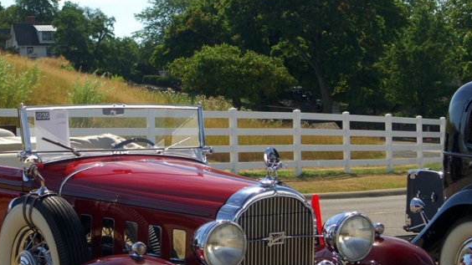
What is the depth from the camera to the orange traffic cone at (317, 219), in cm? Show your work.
Edge pixels: (314, 194), (320, 244)
True span parallel to the image plane ≈ 35.6 cm
Span in pixels = √((320 − 314)² + (244 − 194)²) = 50 px
Focal length ≈ 890 px
Depth = focal length × true span ÷ span in pixels = 890 × 35.6 ÷ 50 = 633.7 cm
